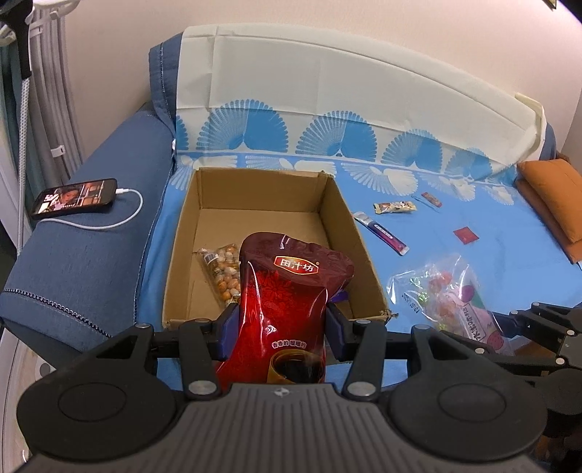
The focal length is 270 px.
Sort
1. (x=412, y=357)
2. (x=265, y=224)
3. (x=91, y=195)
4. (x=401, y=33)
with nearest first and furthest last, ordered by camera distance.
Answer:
(x=412, y=357) < (x=91, y=195) < (x=265, y=224) < (x=401, y=33)

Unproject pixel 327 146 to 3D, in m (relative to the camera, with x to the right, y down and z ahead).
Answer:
(0.134, -0.299, 0.792)

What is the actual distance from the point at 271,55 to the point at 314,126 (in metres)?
0.249

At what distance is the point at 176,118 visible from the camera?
646 mm

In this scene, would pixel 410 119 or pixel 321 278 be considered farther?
pixel 410 119

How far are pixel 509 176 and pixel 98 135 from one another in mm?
1803

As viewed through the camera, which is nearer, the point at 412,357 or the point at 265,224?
the point at 412,357

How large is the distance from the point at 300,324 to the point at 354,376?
0.080 meters

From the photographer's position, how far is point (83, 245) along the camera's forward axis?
30.0 centimetres

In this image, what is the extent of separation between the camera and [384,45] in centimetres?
62.0

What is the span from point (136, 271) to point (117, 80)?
2.542 ft

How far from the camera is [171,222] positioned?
1.828 feet

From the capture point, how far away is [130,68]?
0.678 m

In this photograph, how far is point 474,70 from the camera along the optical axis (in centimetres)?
76.0

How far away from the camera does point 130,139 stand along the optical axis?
53.2cm

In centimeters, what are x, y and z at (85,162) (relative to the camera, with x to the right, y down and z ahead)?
(-41.3, -16.7, 43.4)

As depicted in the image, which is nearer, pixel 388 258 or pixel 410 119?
pixel 388 258

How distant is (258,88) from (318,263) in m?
0.669

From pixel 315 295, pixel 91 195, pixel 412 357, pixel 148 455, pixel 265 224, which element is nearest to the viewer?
pixel 148 455

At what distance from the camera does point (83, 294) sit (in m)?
0.265

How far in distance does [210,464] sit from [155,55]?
0.823 m

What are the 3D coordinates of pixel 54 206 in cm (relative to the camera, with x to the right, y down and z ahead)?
(-36.6, -5.9, 31.1)

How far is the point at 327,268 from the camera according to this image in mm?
164
